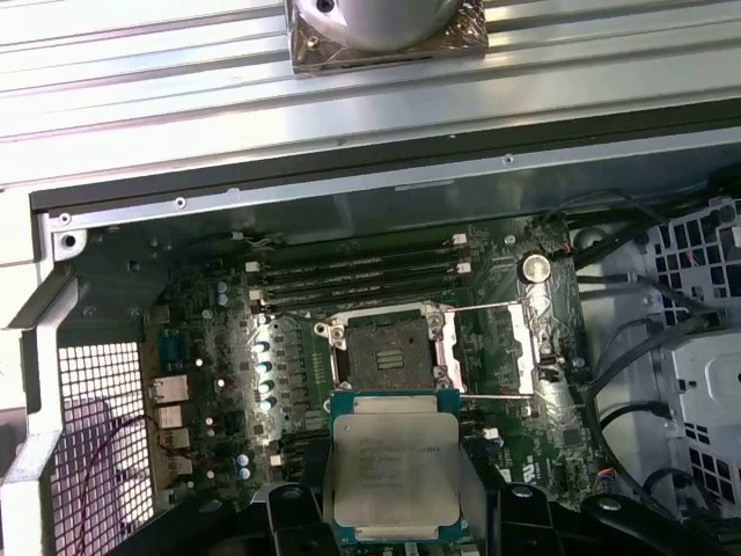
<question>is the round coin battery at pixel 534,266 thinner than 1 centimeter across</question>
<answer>no</answer>
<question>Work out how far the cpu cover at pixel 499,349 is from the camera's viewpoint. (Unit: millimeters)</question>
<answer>331</answer>
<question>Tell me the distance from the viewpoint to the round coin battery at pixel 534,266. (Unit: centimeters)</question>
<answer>33</answer>
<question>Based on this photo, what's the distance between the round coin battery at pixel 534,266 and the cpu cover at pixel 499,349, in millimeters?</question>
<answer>64</answer>
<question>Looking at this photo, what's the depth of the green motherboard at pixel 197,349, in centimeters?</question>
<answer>33</answer>
